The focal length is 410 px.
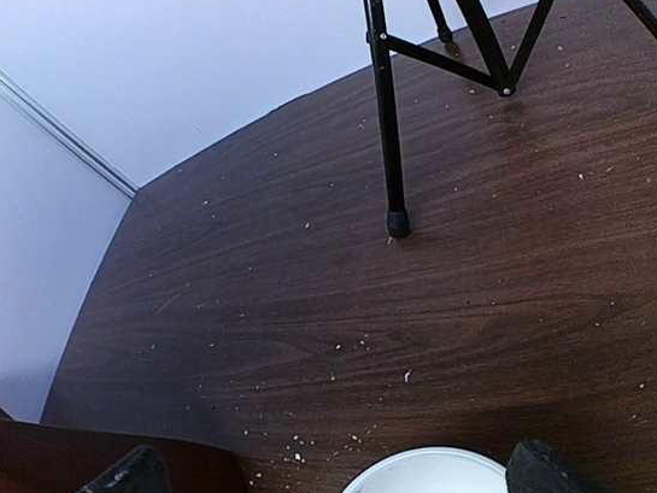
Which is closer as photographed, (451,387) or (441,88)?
(451,387)

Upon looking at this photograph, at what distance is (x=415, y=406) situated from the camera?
9.80 inches

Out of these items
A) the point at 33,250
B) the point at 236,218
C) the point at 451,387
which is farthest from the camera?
the point at 33,250

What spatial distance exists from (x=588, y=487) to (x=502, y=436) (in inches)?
6.45

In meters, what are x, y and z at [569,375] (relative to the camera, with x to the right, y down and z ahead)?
(0.140, 0.074, 0.201)

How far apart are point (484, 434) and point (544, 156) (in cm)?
22.0

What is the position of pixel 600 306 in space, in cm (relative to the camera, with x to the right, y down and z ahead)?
(16.6, 3.6, 21.0)

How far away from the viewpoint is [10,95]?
68.3cm

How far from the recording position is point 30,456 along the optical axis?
0.18 m

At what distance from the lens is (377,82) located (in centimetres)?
27.1

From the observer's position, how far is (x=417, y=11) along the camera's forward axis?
0.48 metres

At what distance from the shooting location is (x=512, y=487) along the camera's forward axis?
86 mm

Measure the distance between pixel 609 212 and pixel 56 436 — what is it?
406mm

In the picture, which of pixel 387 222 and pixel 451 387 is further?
pixel 387 222

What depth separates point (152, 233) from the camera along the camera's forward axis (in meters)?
0.68

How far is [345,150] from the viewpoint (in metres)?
0.46

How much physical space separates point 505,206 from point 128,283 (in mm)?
580

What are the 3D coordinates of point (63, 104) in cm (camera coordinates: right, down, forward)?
(-58.0, -31.4, 73.0)

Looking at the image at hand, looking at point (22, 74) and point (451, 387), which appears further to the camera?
point (22, 74)

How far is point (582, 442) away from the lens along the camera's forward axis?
17.5 cm

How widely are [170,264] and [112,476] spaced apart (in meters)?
0.53

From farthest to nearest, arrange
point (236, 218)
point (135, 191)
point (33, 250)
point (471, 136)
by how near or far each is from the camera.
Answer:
point (135, 191) → point (33, 250) → point (236, 218) → point (471, 136)

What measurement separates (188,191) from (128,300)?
0.21 metres
